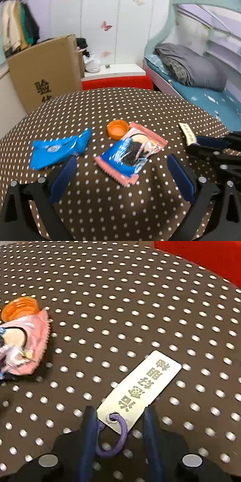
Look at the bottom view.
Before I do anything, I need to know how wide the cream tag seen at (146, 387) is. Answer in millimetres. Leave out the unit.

21

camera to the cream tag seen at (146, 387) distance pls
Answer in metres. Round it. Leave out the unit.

0.14

